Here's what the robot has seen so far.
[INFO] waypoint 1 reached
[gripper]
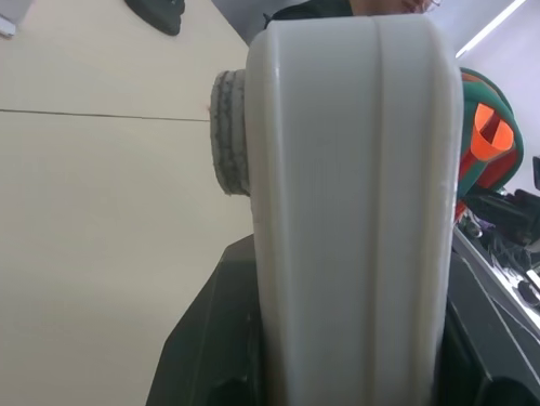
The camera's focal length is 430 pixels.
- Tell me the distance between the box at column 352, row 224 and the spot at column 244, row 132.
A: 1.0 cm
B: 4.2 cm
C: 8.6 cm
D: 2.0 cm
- D: 2.0 cm
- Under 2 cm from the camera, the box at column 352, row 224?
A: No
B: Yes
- A: No
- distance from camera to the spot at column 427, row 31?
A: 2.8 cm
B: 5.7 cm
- B: 5.7 cm
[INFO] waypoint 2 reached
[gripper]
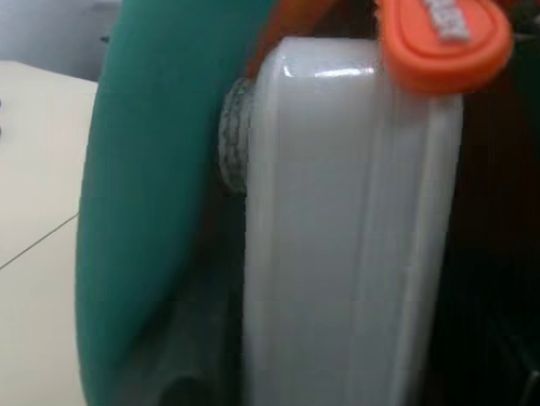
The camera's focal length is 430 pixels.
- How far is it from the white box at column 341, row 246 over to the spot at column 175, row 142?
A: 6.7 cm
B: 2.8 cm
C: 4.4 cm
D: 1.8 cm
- B: 2.8 cm
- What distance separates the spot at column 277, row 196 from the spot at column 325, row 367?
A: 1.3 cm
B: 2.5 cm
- B: 2.5 cm
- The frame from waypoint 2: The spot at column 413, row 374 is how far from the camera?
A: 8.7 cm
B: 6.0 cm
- B: 6.0 cm
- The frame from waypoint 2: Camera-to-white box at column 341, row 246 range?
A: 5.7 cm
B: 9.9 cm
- A: 5.7 cm
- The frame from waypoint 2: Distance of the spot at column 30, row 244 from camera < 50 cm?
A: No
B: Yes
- B: Yes
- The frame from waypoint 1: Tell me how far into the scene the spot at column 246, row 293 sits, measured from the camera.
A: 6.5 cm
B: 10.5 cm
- A: 6.5 cm
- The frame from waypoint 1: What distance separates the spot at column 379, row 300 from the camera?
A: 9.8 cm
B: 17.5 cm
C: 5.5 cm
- C: 5.5 cm
